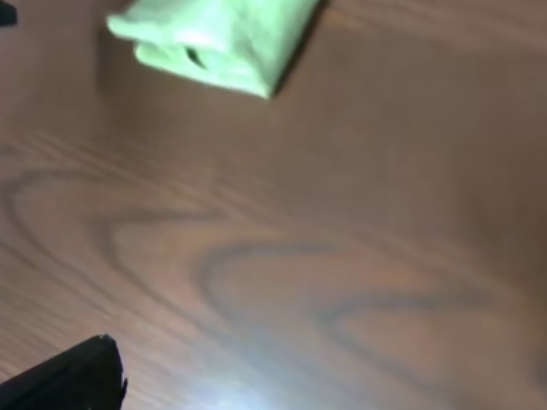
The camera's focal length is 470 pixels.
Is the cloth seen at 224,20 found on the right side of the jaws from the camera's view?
no
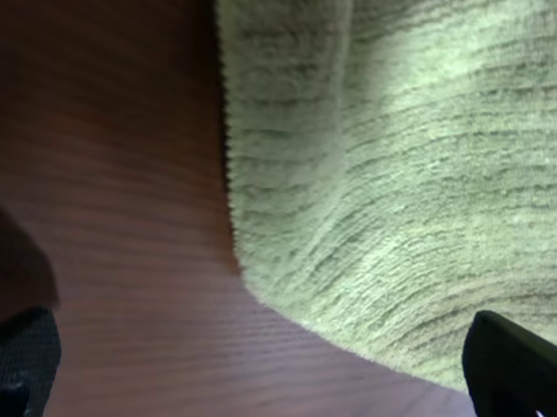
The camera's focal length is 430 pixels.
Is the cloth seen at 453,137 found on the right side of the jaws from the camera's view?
yes
